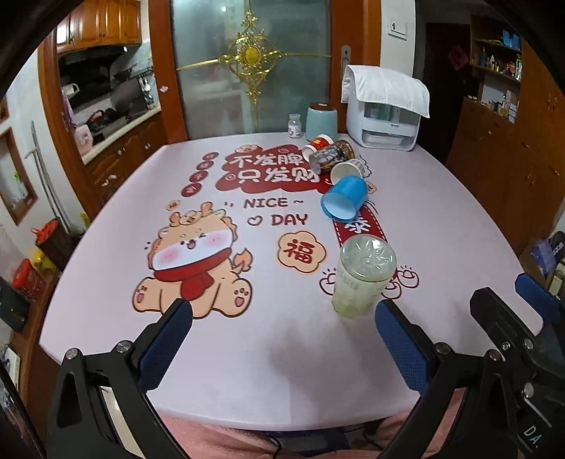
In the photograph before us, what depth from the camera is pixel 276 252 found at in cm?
36.4

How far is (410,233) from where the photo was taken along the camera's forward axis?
0.386m

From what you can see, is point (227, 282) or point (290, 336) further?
point (227, 282)

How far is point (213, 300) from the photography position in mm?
300

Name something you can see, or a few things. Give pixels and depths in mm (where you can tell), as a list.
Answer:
- white paper cup [348, 170]: 444 mm
- clear plastic cup [360, 279]
- teal canister [320, 118]: 623 mm
- blue cup [344, 201]: 378 mm
- pink tablecloth [247, 371]: 230 mm
- red cup [316, 145]: 554 mm

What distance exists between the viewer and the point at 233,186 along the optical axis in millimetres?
511

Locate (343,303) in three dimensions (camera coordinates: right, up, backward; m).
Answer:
(0.077, -0.079, -0.255)

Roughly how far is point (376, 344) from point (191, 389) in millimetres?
248

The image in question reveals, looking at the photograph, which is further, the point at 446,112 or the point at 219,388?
the point at 446,112

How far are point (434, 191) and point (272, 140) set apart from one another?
0.569 metres

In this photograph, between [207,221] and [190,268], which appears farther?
[207,221]

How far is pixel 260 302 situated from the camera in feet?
0.980

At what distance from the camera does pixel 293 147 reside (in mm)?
671

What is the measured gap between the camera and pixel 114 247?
14.84 inches

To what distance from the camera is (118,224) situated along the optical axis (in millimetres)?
434

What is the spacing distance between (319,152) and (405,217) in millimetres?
259

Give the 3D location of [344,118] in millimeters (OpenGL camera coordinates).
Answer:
(253, 483, -745)

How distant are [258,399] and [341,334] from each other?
136mm
